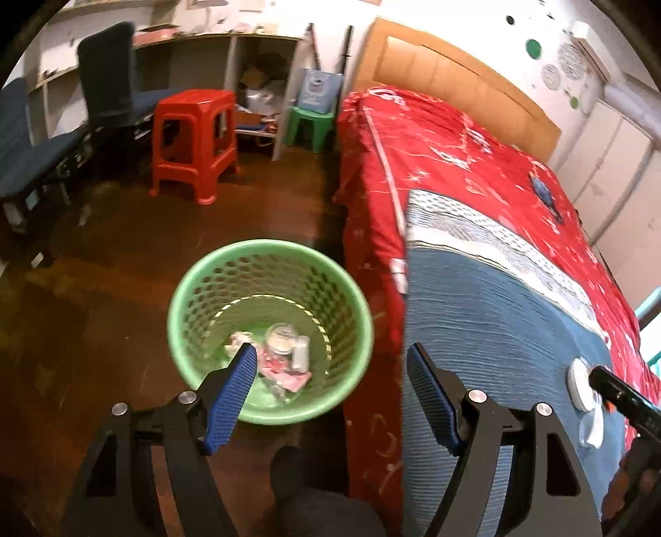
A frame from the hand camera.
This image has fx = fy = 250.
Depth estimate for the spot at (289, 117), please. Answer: 131.6 centimeters
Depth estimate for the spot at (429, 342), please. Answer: 25.5 centimeters
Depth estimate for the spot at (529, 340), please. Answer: 25.8 centimeters
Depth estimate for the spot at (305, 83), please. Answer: 123.4 centimeters
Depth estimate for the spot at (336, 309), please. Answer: 41.6 centimeters
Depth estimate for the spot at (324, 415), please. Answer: 62.4 centimeters
